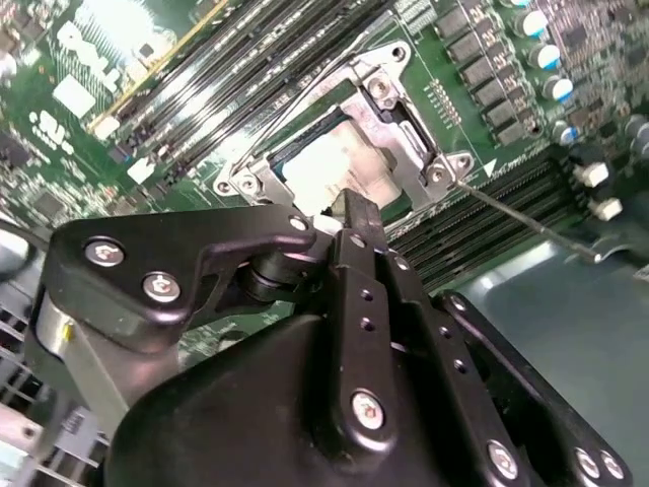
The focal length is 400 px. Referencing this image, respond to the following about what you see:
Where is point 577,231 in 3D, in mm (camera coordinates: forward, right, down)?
(198, 126, -4)

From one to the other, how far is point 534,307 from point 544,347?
0.074 ft

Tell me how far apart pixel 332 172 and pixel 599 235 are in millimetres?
130

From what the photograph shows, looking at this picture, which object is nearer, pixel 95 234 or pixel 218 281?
pixel 95 234

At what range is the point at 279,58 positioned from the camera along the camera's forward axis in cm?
15.6

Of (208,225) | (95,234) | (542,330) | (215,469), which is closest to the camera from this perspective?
(215,469)

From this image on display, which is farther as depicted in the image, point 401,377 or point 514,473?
point 401,377

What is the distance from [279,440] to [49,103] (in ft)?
0.577

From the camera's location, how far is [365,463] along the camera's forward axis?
0.198 feet

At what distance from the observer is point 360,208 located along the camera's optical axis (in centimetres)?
15.3

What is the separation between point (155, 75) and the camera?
0.158 m

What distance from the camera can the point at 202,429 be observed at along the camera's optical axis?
0.188ft

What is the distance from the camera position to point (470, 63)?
0.156 meters

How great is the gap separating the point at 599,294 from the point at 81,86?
236 millimetres

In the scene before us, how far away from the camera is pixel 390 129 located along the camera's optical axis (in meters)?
0.158

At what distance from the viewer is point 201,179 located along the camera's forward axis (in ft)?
0.610

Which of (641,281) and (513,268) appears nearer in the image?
(641,281)

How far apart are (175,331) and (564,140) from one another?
0.171 metres

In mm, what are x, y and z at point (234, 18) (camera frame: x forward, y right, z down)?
(148, -33, -82)

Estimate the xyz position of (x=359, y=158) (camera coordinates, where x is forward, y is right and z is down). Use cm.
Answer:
(17.3, 1.6, -3.5)

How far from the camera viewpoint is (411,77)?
163 mm

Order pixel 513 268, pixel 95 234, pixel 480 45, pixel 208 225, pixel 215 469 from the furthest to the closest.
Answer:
pixel 513 268 → pixel 480 45 → pixel 208 225 → pixel 95 234 → pixel 215 469

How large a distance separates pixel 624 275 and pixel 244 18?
0.614 feet
